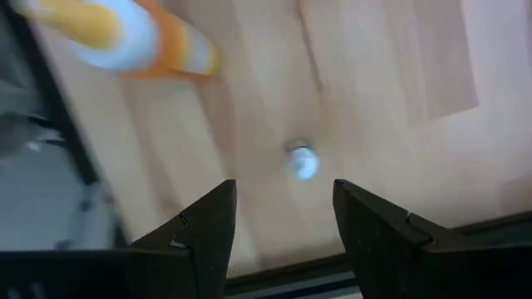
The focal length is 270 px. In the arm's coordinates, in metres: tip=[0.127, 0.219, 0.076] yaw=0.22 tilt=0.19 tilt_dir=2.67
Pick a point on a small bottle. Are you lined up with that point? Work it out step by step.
Small bottle: at (131, 40)
Going straight down, the gripper lands at: (296, 158)
Offset right in the picture ~ -0.057 m
Offset up in the picture ~ 0.059 m
Picture right, in the arm's axes = (cos(yaw), sin(yaw)) = (cos(0.22), sin(0.22)) = (0.976, 0.218)
Picture up, in the arm's axes = (-sin(yaw), cos(yaw)) = (-0.218, 0.976)
Move = offset right * picture right + offset up * picture up = -0.057 * (0.976, 0.218) + 0.059 * (-0.218, 0.976) = (-0.068, 0.045) m
Goal = tip + move = (0.127, 0.219) + (-0.068, 0.045) = (0.059, 0.264) m
Length of the move = sqrt((-0.068)**2 + 0.045**2) = 0.082 m
Lined up (within 0.02 m)? 0.082 >= 0.02, so no
